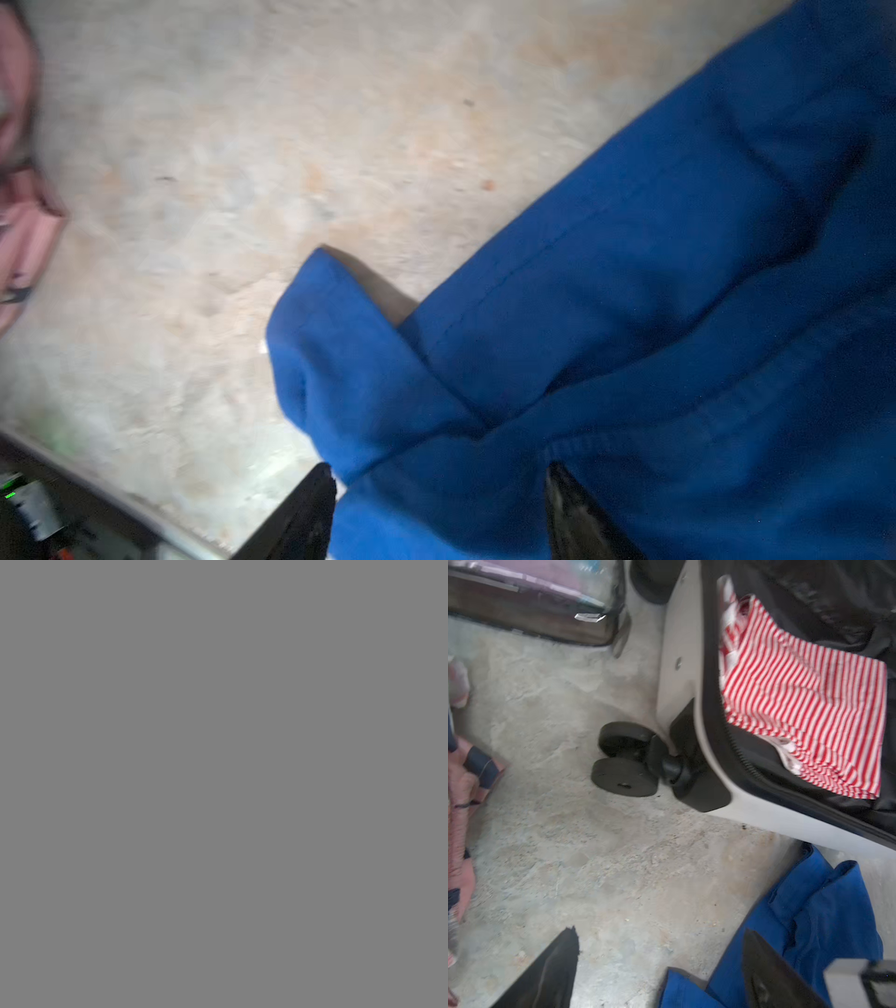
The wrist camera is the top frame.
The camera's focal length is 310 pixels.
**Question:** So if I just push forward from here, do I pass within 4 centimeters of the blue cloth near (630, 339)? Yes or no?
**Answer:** No

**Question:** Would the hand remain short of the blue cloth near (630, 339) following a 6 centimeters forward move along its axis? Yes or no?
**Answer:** No

